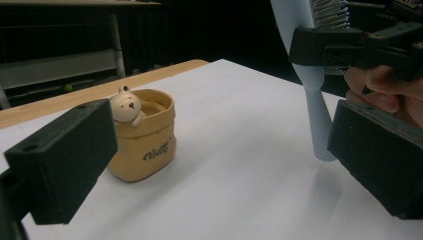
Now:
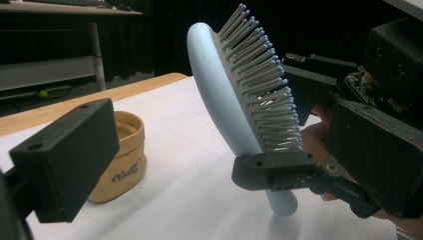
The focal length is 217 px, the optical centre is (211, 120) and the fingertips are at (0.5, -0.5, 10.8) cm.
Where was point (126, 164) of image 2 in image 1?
[156, 142]
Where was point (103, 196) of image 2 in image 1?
[134, 175]
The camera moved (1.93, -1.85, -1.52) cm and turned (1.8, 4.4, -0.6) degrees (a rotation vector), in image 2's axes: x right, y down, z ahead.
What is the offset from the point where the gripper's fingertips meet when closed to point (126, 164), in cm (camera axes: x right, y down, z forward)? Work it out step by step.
In image 1: (156, 142)
Lens distortion: small
Without the rotation = (156, 142) rotated by (-1.8, -4.4, 0.6) degrees = (137, 149)
Shift in y = 149 − 164 = -15 px
Pixels from centre = 149 − 120 = 29 px
Depth = (focal length × move down − pixels from centre × move ahead) ÷ shift = (217 × (-1.85) − 29 × (-1.52)) ÷ (-15) = (-401.45 − (-44.08)) ÷ (-15) = -357.37 ÷ (-15) = 23.8 cm
Right of the camera = (x − centre x) × depth ÷ focal length = (126 − 211) × 23.8 ÷ 217 = -9.3 cm
Down from the camera = (y − centre y) × depth ÷ focal length = (164 − 120) × 23.8 ÷ 217 = 4.8 cm
From the fingertips = (right, down, depth) − fingertips = (-9.3, 4.8, 23.8) − (0.5, -0.5, 10.8) = (-9.8, 5.3, 13.0) cm
Is that point where the fingertips would close? no
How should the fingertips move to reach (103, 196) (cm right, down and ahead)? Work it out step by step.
In image 1: (134, 175)
Lens distortion: small
Without the rotation = (134, 175) rotated by (-1.8, -4.4, 0.6) degrees = (113, 183)
Shift in y = 183 − 196 = -13 px
Pixels from centre = 183 − 120 = 63 px
Depth = (focal length × move down − pixels from centre × move ahead) ÷ shift = (217 × (-1.85) − 63 × (-1.52)) ÷ (-13) = (-401.45 − (-95.76)) ÷ (-13) = -305.69 ÷ (-13) = 23.5 cm
Right of the camera ≈ -11.9 cm
Down from the camera ≈ 8.3 cm
From the fingertips = (right, down, depth) − fingertips = (-11.9, 8.3, 23.5) − (0.5, -0.5, 10.8) = (-12.4, 8.8, 12.7) cm
Is that point where the fingertips would close? no
